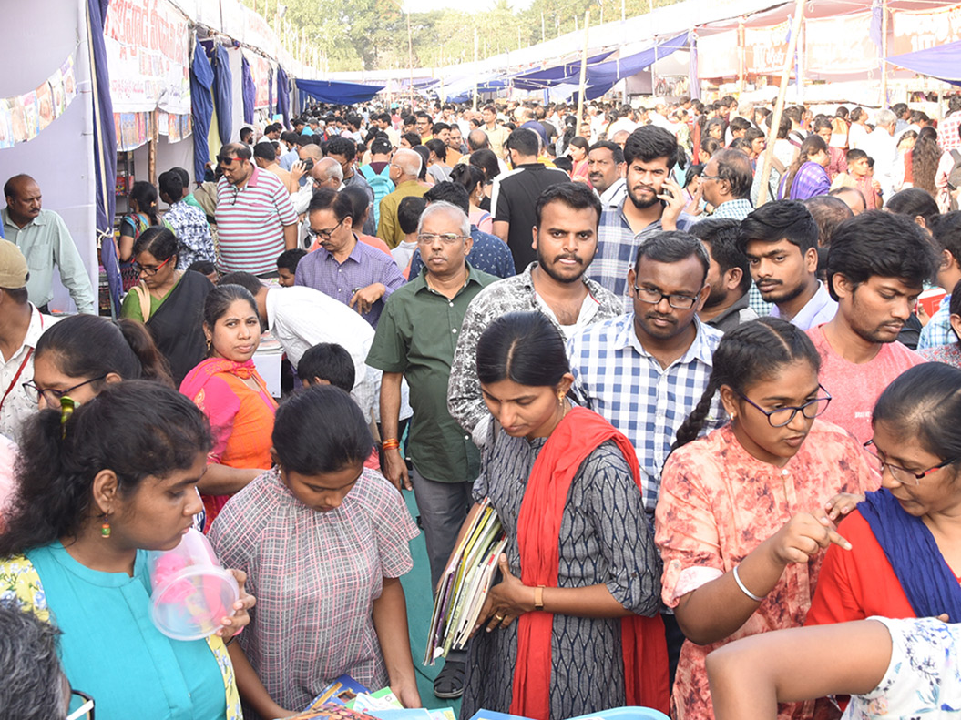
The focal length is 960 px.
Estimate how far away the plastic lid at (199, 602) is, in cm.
194.5
